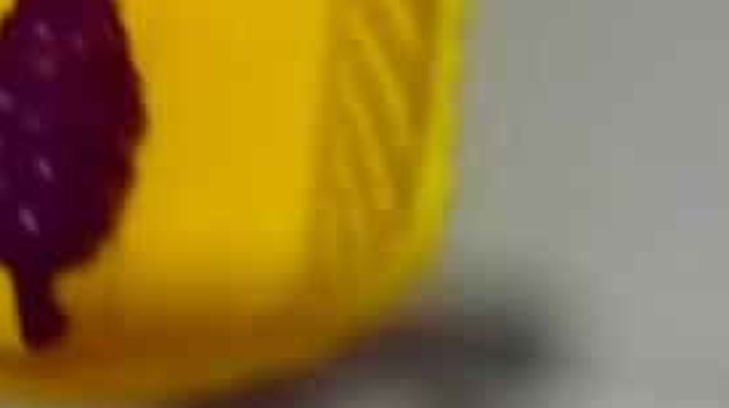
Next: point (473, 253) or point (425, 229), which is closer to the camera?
Point (425, 229).

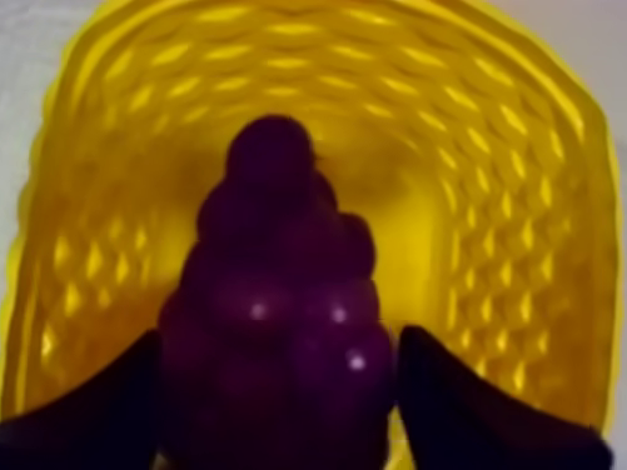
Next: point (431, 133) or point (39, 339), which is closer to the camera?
Point (39, 339).

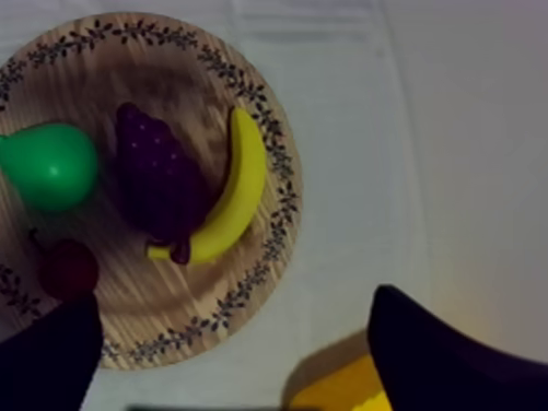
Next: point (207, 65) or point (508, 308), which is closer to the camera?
Point (207, 65).

